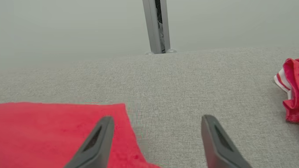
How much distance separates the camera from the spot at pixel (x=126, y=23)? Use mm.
699

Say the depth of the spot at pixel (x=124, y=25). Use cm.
70.4

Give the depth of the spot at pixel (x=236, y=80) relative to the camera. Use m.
0.307

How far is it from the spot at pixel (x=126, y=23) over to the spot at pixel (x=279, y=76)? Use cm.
51.4

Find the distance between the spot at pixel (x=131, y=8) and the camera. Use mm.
671

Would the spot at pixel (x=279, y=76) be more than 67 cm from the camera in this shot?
nope

